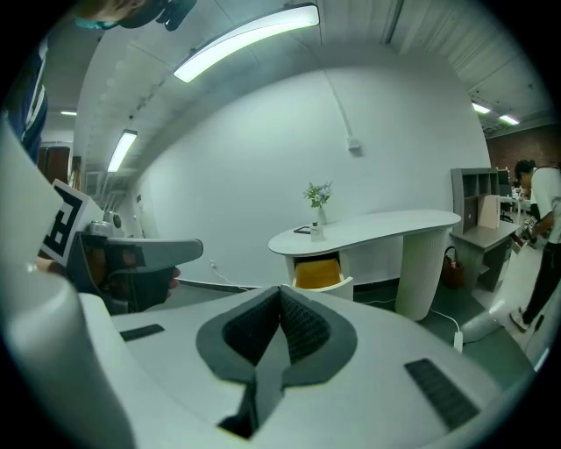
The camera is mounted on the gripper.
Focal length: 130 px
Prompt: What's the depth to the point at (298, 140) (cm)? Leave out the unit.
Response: 100.1

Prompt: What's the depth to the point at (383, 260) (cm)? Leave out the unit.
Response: 97.2

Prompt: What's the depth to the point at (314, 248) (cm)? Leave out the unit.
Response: 56.8

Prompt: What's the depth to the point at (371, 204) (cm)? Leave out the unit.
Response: 94.1

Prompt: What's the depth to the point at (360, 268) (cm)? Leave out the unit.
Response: 104.7

